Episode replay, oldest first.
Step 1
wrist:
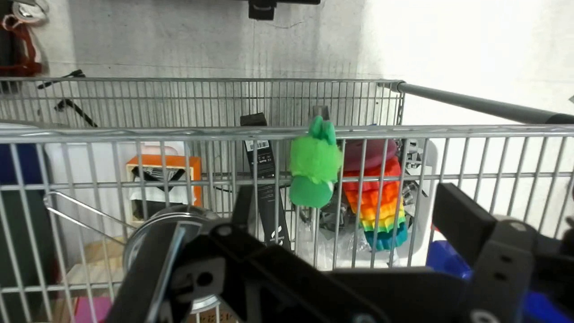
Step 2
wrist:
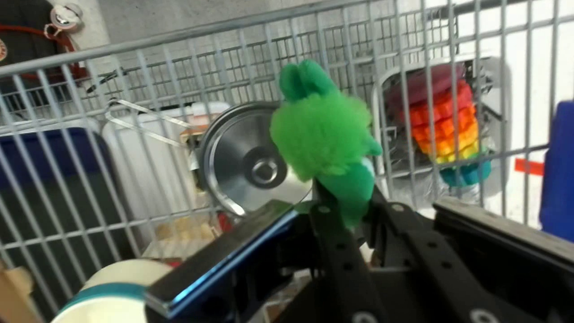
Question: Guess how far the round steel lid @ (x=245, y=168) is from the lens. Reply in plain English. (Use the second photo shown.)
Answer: Measured from the camera, the round steel lid @ (x=245, y=168) is 0.270 meters away.

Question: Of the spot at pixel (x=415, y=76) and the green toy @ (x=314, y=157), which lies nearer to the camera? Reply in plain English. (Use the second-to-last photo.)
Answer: Of the spot at pixel (x=415, y=76) and the green toy @ (x=314, y=157), the one in front from the camera's view is the green toy @ (x=314, y=157).

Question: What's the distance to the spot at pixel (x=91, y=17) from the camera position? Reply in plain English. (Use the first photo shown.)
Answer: The distance from the camera to the spot at pixel (x=91, y=17) is 0.881 meters.

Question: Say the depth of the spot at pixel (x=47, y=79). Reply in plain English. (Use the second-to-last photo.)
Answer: The spot at pixel (x=47, y=79) is at a depth of 0.900 meters.

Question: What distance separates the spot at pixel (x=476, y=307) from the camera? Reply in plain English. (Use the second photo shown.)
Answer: The spot at pixel (x=476, y=307) sits 0.077 meters from the camera.

